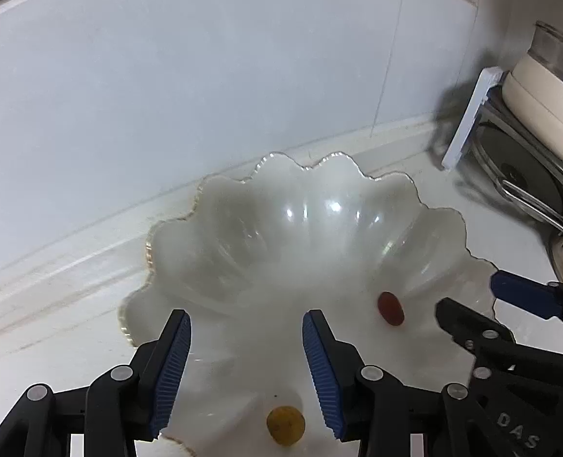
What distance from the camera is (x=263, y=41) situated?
0.187 metres

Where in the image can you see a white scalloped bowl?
[298,221]

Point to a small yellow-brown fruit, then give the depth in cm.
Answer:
(285, 424), 18.1 cm

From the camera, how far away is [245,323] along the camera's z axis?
0.232m

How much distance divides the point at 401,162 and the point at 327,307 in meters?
0.255

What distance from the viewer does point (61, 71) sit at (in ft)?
0.398

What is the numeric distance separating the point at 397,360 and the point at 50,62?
0.325 metres

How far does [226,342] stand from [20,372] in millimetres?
208

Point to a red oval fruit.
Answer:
(389, 308)

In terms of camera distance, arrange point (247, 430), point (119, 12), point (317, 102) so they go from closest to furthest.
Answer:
1. point (119, 12)
2. point (247, 430)
3. point (317, 102)

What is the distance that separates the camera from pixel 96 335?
0.215 m

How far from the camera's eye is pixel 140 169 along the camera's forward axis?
208 mm

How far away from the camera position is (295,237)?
0.278m

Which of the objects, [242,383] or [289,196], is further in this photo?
[289,196]

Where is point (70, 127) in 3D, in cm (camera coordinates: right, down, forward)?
(-13.3, -6.8, 15.0)

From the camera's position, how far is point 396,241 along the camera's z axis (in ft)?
0.886

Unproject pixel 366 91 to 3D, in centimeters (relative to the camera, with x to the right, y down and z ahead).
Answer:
(9.2, -14.4, 28.5)

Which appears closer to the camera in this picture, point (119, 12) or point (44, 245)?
point (119, 12)

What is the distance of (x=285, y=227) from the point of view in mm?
274

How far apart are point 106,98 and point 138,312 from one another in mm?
140
